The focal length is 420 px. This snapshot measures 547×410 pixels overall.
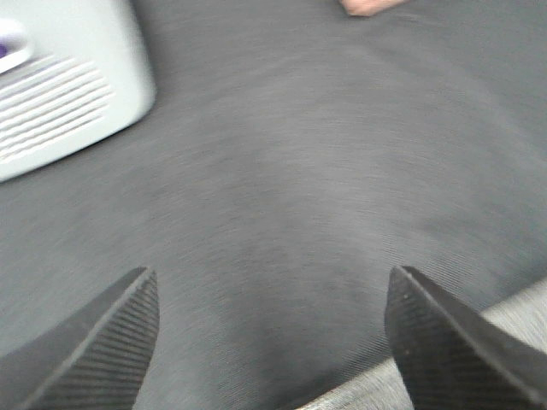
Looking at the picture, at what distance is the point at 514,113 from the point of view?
39.7 centimetres

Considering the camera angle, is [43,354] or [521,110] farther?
[521,110]

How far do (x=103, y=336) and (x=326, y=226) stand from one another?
11.35 inches

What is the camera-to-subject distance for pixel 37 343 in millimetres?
78

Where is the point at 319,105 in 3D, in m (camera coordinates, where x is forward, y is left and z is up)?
(0.420, -0.047, 0.080)

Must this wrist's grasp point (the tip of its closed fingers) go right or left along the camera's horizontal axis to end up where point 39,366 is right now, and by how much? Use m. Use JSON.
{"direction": "left", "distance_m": 0.038}

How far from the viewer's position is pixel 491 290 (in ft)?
1.073

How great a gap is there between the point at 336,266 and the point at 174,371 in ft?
0.484

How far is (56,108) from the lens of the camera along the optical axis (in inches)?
14.11

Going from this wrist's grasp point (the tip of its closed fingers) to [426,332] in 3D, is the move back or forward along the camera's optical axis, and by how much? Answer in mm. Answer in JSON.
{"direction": "back", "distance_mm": 25}

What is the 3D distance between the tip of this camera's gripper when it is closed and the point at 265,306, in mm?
224

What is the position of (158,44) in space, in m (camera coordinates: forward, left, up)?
(0.474, 0.127, 0.158)

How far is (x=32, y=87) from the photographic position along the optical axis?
0.332 m

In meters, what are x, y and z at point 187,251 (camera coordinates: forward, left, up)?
(0.361, 0.072, -0.056)

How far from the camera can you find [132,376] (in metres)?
0.102

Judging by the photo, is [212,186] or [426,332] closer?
[426,332]

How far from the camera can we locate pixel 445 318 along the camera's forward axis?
8.9 cm

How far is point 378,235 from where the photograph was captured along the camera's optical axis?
355mm

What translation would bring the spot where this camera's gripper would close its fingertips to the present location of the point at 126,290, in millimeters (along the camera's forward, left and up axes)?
(-22, 34, 7)

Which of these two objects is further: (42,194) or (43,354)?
(42,194)

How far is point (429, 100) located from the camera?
16.20 inches

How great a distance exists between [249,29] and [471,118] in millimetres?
250

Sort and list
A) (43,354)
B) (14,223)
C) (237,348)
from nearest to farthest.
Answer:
(43,354), (237,348), (14,223)

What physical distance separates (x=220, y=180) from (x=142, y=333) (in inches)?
11.31

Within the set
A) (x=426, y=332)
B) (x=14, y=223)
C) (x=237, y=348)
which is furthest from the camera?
(x=14, y=223)

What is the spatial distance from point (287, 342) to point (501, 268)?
177 millimetres

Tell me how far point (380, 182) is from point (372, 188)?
1.0 cm
